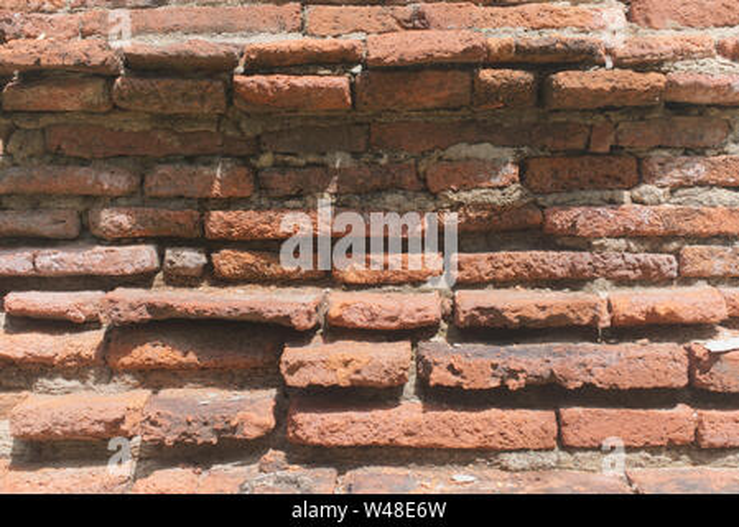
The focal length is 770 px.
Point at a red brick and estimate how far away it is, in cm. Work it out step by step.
Location: (553, 366)
Edge pixels: (418, 366), (685, 366)
Apparent size = 685 - 418 = 267 px
Real size ~ 29.0 cm
Distance from the camera = focal length * real size / apparent size = 770 * 29.0 / 267 = 83.6 cm
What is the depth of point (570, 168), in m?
0.875
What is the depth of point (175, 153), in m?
0.882
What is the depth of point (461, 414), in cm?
84.1
